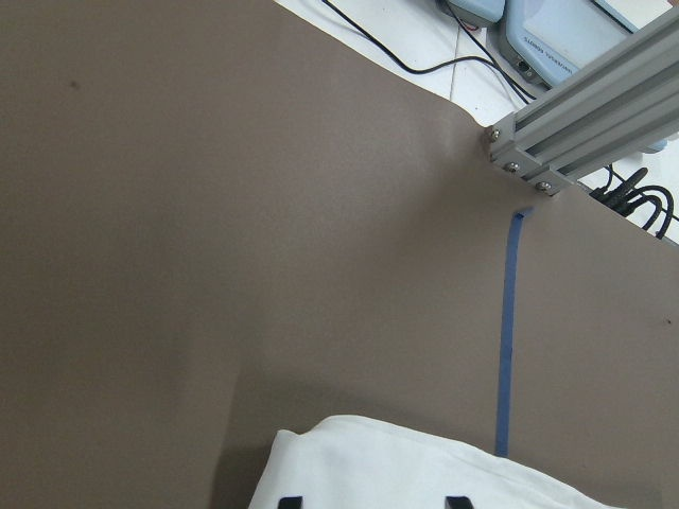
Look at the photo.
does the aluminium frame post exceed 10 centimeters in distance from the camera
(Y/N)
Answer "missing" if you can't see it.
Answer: Y
